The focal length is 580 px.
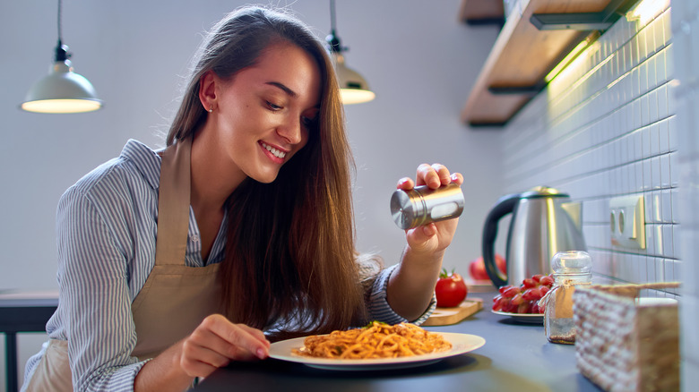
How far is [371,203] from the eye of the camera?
3086 millimetres

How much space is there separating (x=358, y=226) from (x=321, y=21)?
1.13m

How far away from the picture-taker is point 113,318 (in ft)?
3.00

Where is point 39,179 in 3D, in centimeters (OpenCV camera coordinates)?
(-165, -9, 308)

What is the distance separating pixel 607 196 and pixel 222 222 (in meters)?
0.87

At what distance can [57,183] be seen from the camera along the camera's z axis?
121 inches

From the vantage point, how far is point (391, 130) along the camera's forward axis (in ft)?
10.1

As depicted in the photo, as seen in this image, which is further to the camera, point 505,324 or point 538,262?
point 538,262

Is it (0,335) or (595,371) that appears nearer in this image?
(595,371)

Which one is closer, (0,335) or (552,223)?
(552,223)

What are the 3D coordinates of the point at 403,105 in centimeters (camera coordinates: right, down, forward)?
(29, -48, 307)

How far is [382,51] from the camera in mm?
3086

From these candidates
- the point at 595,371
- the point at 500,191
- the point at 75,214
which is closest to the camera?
the point at 595,371

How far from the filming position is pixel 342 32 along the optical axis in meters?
3.10

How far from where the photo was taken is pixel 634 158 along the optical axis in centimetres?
114

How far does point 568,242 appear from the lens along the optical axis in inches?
55.9

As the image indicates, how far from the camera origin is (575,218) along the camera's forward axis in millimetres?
1441

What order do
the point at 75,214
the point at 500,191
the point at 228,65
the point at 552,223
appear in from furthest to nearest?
the point at 500,191 → the point at 552,223 → the point at 228,65 → the point at 75,214

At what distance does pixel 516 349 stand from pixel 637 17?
686 millimetres

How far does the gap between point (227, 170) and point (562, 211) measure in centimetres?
83

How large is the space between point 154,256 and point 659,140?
0.96m

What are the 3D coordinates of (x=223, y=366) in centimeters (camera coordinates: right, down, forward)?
(-17, 23, 78)

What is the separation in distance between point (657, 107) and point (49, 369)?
49.4 inches
